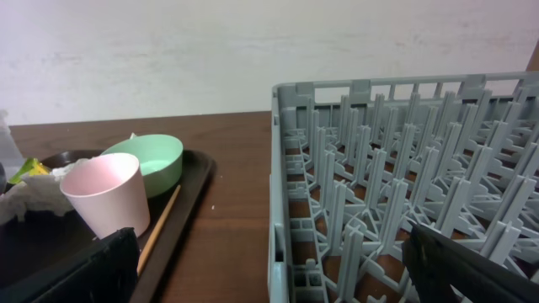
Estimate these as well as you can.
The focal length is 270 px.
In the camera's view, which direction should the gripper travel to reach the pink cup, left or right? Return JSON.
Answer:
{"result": "left"}
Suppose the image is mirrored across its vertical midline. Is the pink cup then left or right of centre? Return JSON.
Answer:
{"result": "right"}
